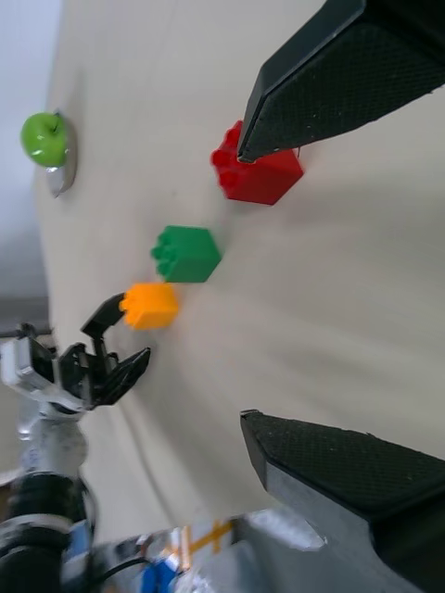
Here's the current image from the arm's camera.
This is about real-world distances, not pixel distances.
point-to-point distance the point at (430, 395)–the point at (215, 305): 6.6 inches
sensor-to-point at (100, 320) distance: 15.8 inches
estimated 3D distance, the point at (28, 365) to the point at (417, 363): 11.6 inches
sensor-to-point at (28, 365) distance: 12.2 inches
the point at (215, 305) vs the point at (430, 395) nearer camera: The point at (430, 395)
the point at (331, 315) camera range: 8.0 inches
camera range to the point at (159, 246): 10.8 inches
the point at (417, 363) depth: 6.5 inches
